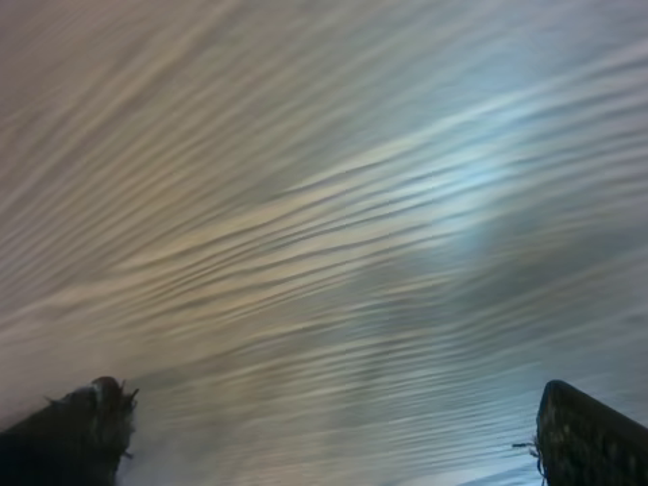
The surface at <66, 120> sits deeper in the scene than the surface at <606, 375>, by 10.6 cm.
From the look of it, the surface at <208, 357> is 26.5 cm from the camera.
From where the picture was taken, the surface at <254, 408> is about 25.5 cm away.
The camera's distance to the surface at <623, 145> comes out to 17.6 cm.
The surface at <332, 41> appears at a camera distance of 21.9 cm.
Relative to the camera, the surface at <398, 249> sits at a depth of 21.6 cm.
